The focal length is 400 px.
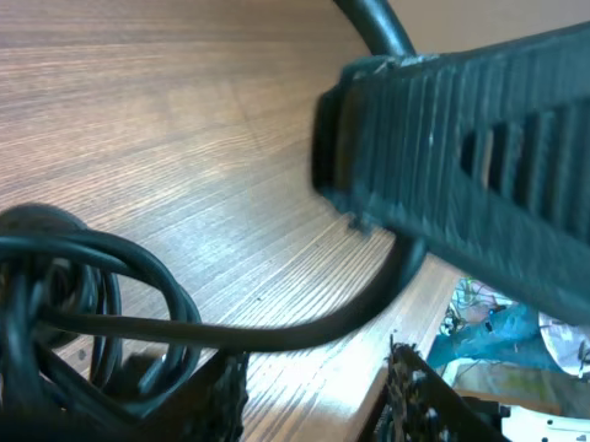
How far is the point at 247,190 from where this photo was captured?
1.465ft

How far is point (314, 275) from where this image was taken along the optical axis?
0.49 metres

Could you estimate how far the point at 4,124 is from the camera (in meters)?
0.30

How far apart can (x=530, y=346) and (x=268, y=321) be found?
150.5 centimetres

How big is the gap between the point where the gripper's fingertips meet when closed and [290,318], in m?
0.36

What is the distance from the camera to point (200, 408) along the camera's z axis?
0.06 metres

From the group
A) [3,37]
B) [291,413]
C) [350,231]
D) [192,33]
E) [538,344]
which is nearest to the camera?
[3,37]

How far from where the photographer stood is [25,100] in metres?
0.31

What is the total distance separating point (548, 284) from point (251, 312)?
37.0 centimetres

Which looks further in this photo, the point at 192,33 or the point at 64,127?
the point at 192,33

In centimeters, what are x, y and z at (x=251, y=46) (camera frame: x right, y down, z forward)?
(-5.5, -22.5, 51.6)

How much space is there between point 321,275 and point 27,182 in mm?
317

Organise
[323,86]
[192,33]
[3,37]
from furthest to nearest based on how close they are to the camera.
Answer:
[323,86] > [192,33] > [3,37]

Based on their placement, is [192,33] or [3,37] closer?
[3,37]

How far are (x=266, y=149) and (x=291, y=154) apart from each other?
0.146 feet

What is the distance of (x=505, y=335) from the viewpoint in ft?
5.21

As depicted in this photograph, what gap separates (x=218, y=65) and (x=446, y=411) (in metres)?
0.47

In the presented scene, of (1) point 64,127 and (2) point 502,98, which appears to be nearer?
(2) point 502,98

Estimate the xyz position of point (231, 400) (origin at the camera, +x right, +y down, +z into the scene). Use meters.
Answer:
(-0.013, 0.036, 0.081)

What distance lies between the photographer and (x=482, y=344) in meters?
1.67

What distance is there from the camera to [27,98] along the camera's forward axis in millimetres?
311

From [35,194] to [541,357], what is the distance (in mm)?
1751

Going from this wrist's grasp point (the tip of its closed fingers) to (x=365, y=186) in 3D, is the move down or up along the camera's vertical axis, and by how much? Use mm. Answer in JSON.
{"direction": "up", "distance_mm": 39}

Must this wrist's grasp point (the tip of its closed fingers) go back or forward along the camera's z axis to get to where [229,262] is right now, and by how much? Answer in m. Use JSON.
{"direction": "forward", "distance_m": 0.309}

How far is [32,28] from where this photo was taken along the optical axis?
12.88 inches

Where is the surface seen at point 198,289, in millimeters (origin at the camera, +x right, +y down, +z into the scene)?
(-87, 62, 371)

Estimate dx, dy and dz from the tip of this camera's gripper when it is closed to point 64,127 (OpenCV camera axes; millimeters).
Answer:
(-186, -108, 230)
